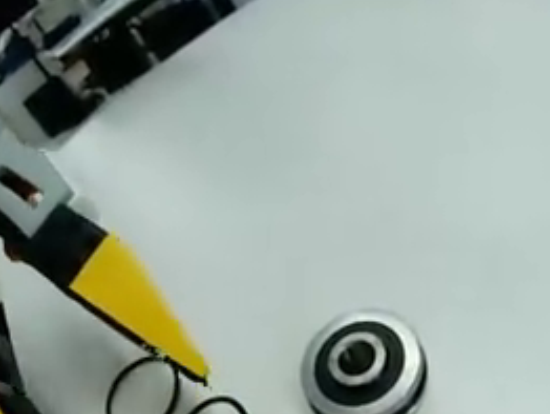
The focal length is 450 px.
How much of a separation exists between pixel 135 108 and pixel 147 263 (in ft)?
0.966

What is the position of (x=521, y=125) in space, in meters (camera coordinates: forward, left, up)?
(0.211, -0.133, 0.047)

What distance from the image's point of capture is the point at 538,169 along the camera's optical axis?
7.29 inches

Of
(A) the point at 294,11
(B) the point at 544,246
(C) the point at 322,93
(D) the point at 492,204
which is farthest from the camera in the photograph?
(A) the point at 294,11

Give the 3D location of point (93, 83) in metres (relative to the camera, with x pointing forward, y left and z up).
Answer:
(3.565, 1.569, 1.115)

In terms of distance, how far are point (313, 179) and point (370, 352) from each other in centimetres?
12.9

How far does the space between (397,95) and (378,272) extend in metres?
0.143

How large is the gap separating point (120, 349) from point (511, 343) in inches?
7.36

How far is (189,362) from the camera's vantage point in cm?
11.5

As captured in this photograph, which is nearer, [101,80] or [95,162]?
[95,162]

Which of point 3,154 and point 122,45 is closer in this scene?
point 3,154

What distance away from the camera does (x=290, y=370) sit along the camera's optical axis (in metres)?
0.168

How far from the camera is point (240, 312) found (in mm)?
201

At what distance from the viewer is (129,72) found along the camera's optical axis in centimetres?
343.0

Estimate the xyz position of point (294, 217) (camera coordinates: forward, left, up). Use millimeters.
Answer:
(234, -11, -6)

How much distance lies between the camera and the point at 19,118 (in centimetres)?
331.0

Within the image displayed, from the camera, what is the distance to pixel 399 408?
125mm

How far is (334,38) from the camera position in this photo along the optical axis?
394 mm

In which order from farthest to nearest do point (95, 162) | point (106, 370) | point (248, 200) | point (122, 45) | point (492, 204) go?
point (122, 45) → point (95, 162) → point (248, 200) → point (106, 370) → point (492, 204)

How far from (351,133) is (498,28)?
6.35 inches

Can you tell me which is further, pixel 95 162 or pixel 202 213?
pixel 95 162

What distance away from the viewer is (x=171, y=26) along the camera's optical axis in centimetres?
262.1

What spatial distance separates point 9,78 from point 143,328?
153.10 inches
